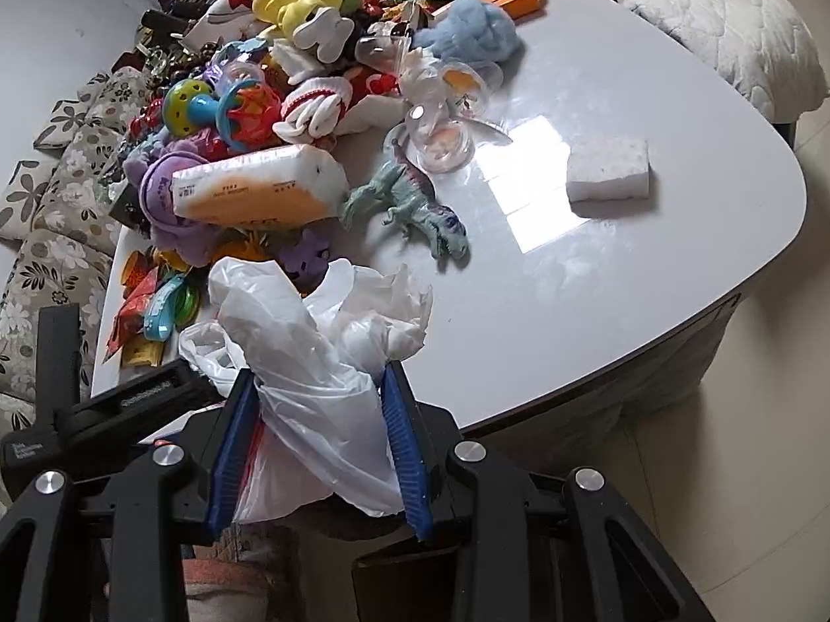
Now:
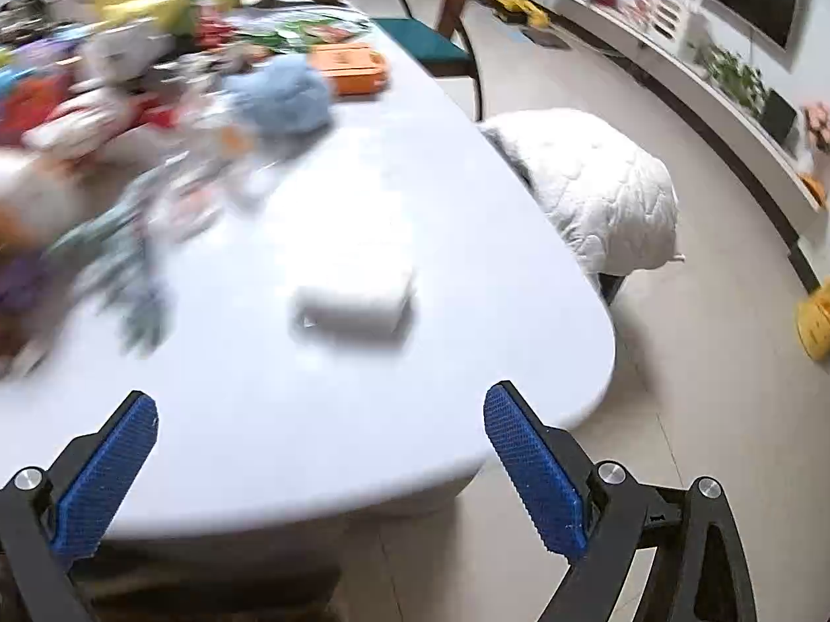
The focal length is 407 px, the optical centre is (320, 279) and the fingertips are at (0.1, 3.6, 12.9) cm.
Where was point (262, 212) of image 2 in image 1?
[505, 132]
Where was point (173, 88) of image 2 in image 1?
[382, 55]
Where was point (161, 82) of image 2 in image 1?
[370, 53]
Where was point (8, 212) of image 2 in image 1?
[301, 188]
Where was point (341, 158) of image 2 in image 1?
[545, 71]
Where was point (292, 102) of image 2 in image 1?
[488, 36]
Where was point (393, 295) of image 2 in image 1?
[640, 168]
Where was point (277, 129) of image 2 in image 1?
[487, 62]
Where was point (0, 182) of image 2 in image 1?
[284, 166]
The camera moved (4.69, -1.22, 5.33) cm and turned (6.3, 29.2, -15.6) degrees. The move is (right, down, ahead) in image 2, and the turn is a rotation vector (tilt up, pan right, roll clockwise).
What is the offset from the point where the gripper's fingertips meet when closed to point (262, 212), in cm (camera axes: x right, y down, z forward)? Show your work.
Match in image 1: (505, 132)
Lens distortion: too large to triangulate
Depth: about 25.2 cm
Right of the camera = (x - centre x) * depth / focal length = (262 - 320) * 25.2 / 407 = -3.6 cm
Down from the camera = (y - centre y) * depth / focal length = (212 - 279) * 25.2 / 407 = -4.1 cm
Offset = (right, down, depth) - fingertips = (-3.6, -4.1, 25.2) - (0.1, 3.6, 12.9) = (-3.7, -7.7, 12.3) cm
Between the fingers? no
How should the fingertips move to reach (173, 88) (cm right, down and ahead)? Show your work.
Match in image 1: (382, 55)
Lens distortion: too large to triangulate
Depth: about 27.5 cm
Right of the camera: about -11.4 cm
Down from the camera: about -14.8 cm
Offset = (right, down, depth) - fingertips = (-11.4, -14.8, 27.5) - (0.1, 3.6, 12.9) = (-11.5, -18.4, 14.6) cm
Between the fingers? no
